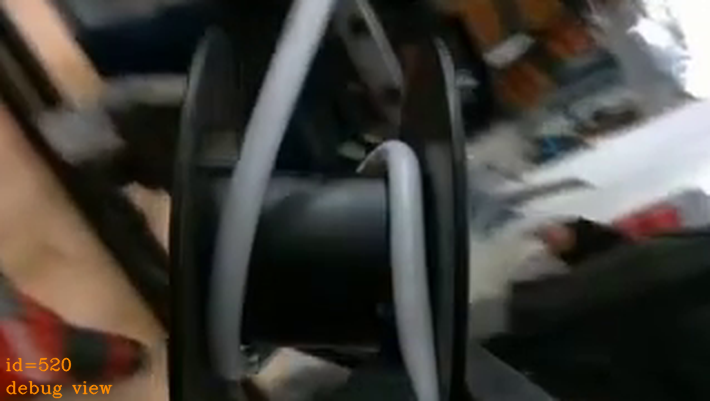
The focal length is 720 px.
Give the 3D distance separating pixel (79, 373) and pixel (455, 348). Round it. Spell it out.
Sixty-three centimetres
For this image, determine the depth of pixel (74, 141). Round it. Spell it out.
Eighty centimetres
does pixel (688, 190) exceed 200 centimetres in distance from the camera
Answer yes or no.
Yes
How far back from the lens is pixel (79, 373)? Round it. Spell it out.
Sixty-five centimetres
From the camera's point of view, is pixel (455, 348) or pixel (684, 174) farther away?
Pixel (684, 174)
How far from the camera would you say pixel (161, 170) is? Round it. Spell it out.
Seventy-six centimetres
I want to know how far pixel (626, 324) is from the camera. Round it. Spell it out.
Seventy-three centimetres
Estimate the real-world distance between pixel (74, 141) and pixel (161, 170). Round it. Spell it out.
Twelve centimetres
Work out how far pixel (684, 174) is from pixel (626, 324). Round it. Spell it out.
Four hundred twenty-seven centimetres
